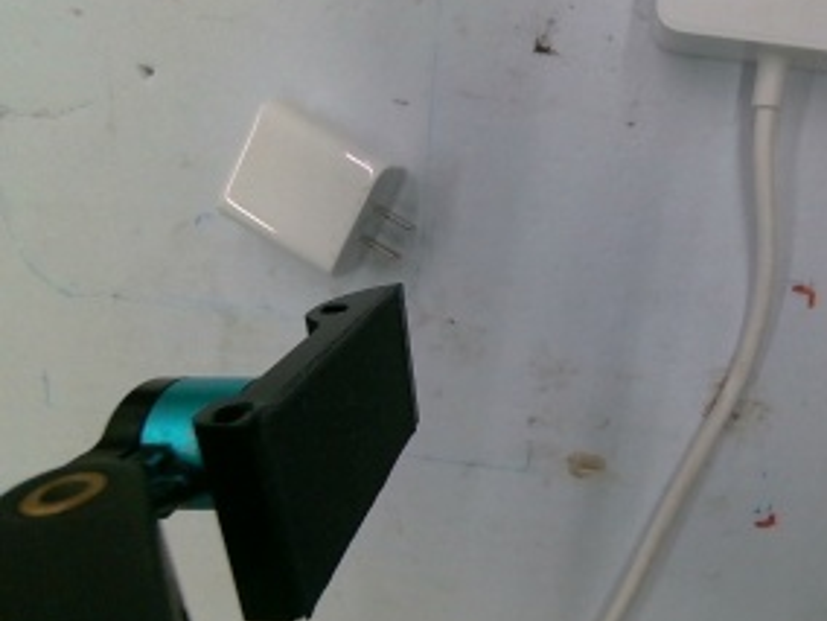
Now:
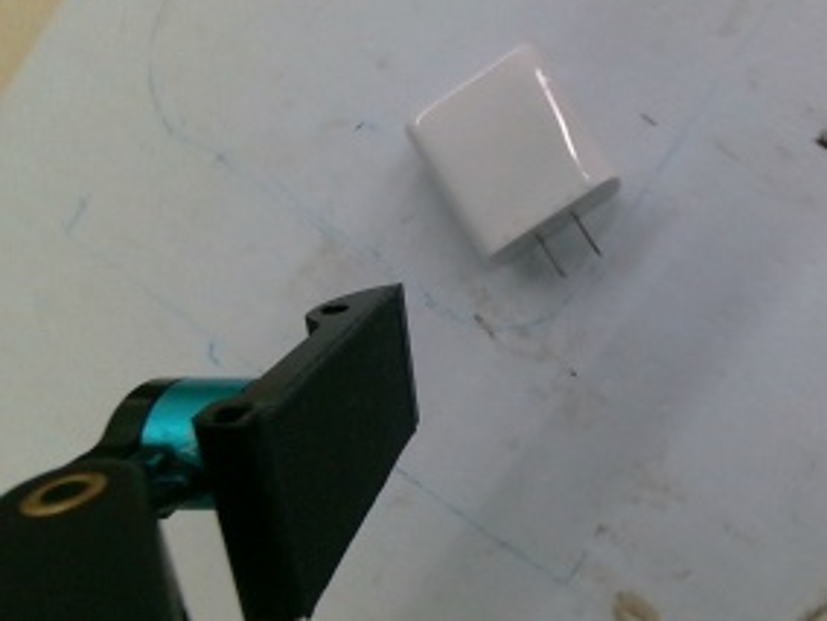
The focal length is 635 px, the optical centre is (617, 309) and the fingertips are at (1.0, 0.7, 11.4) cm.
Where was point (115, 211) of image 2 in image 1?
[69, 372]
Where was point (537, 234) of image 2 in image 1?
[364, 238]
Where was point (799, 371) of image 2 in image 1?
[613, 236]
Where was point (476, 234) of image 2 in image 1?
[312, 262]
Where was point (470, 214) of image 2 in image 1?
[299, 249]
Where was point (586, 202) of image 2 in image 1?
[381, 196]
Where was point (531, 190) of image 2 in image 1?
[333, 207]
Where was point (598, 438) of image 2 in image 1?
[494, 359]
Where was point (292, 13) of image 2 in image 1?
[96, 158]
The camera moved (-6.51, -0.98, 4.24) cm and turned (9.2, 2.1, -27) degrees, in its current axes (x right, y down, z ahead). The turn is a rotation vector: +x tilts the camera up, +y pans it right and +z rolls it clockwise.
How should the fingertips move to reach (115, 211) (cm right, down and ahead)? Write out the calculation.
Match in image 1: (69, 372)
Lens distortion: small
Without the rotation = (69, 372) rotated by (-9.2, -2.1, 27) degrees = (39, 205)
Parallax in x = 39 - 115 = -76 px
Pixels from centre = 39 - 617 = -578 px
Depth = (focal length * move right - pixels from centre * move ahead) / parallax = (635 * (-6.51) - (-578) * 4.24) / (-76) = (-4133.85 - (-2450.72)) / (-76) = -1683.13 / (-76) = 22.1 cm
Right of the camera ~ -17.7 cm
Down from the camera ~ -3.5 cm
From the fingertips = (right, down, depth) - fingertips = (-17.7, -3.5, 22.1) - (1.0, 0.7, 11.4) = (-18.7, -4.2, 10.7) cm
If I closed now, would that point be between the fingertips? no
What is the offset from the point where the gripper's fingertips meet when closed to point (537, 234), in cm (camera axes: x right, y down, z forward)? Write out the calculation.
Match in image 1: (364, 238)
Lens distortion: small
Without the rotation = (364, 238) rotated by (-9.2, -2.1, 27) degrees = (379, 224)
Parallax in x = 379 - 537 = -158 px
Pixels from centre = 379 - 617 = -238 px
Depth = (focal length * move right - pixels from centre * move ahead) / parallax = (635 * (-6.51) - (-238) * 4.24) / (-158) = (-4133.85 - (-1009.12)) / (-158) = -3124.73 / (-158) = 19.8 cm
Right of the camera = (x - centre x) * depth / focal length = (537 - 617) * 19.8 / 635 = -2.5 cm
Down from the camera = (y - centre y) * depth / focal length = (234 - 309) * 19.8 / 635 = -2.3 cm
From the fingertips = (right, down, depth) - fingertips = (-2.5, -2.3, 19.8) - (1.0, 0.7, 11.4) = (-3.5, -3.0, 8.4) cm
If I closed now, would that point be between the fingertips? no
